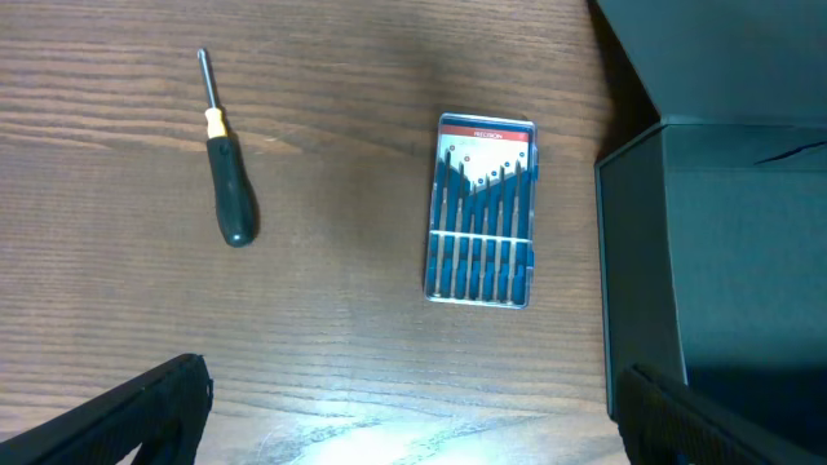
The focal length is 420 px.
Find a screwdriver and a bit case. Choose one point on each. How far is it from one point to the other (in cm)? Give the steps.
Screwdriver: at (234, 193), depth ≈ 27.7 cm
Bit case: at (481, 251), depth ≈ 28.7 cm
Gap across the image ≈ 16.9 cm
Depth gap = 28.7 - 27.7 = 1.0 cm
Distance = sqrt(gap across the image^2 + depth gap^2) = sqrt(16.9^2 + 1.0^2) = 16.9 cm
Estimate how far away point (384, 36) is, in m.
0.318
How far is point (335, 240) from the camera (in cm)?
29.3
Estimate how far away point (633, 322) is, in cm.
26.9
